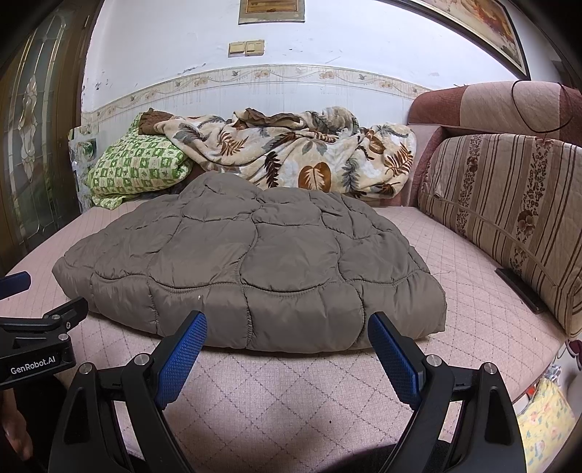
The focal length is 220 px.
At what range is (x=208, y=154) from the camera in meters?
0.661

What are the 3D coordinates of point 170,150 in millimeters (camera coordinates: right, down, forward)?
(-394, -337, 627)

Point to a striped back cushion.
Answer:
(509,211)

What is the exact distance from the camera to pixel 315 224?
278mm

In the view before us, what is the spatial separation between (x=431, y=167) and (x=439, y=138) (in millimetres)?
136

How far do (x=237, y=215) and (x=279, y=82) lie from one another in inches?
35.60

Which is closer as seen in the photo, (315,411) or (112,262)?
(315,411)

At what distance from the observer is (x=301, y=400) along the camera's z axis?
17.0 centimetres

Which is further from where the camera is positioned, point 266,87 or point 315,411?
point 266,87

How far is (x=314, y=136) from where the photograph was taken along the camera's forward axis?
76.1 cm

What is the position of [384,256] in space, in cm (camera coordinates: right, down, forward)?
(10.8, 0.6, 23.4)

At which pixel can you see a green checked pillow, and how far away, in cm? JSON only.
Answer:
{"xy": [135, 163], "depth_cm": 61.8}

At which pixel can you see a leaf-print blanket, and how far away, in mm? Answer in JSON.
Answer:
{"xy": [302, 152], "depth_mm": 708}

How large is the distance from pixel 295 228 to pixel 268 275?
81 mm

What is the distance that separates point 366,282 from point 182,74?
121.7cm

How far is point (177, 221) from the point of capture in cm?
25.2

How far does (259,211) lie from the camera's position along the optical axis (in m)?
0.291

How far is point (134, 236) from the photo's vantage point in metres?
0.232

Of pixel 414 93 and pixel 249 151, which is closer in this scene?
pixel 249 151

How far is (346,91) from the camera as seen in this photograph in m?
0.828
